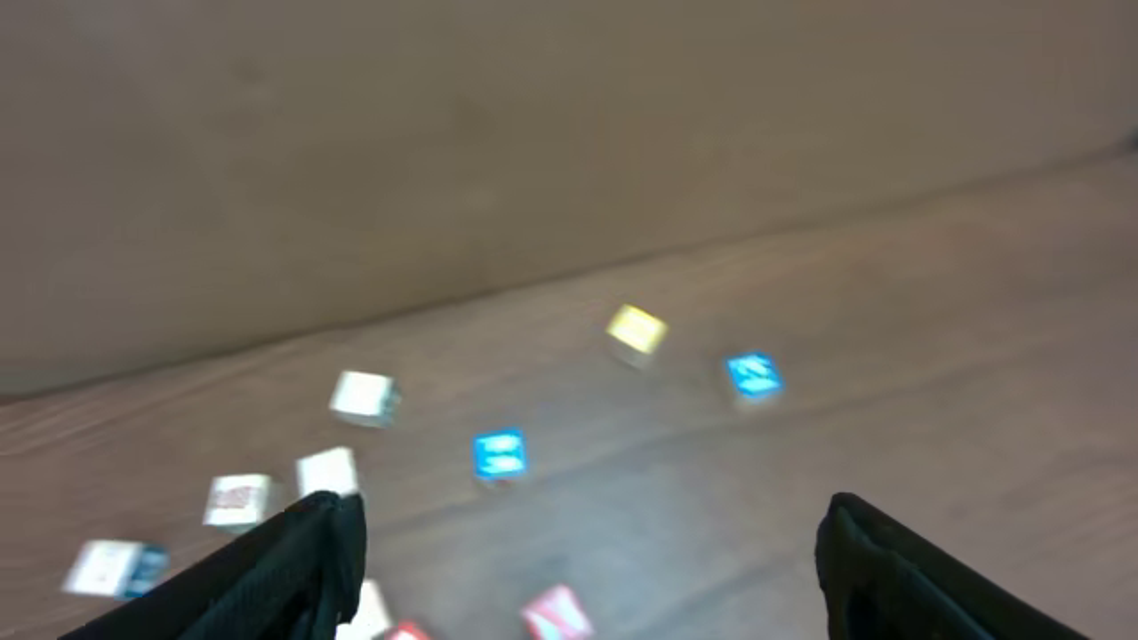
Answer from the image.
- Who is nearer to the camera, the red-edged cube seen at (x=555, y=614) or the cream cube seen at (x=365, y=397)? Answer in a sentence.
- The nearer to the camera, of the red-edged cube seen at (x=555, y=614) and the cream cube seen at (x=365, y=397), is the red-edged cube.
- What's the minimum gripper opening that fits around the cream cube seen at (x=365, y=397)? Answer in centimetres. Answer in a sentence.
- The true width of the cream cube seen at (x=365, y=397) is 4.3 cm.
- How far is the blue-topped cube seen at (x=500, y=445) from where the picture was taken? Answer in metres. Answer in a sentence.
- The camera is separated from the blue-topped cube seen at (x=500, y=445) by 0.391 m.
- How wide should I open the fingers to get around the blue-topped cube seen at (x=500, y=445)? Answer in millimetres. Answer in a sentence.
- For the blue-topped cube seen at (x=500, y=445), the width is 33 mm.
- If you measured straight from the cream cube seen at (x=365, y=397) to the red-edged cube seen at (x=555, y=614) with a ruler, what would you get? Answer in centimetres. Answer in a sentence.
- The 3D distance between the cream cube seen at (x=365, y=397) and the red-edged cube seen at (x=555, y=614) comes to 19.4 cm.
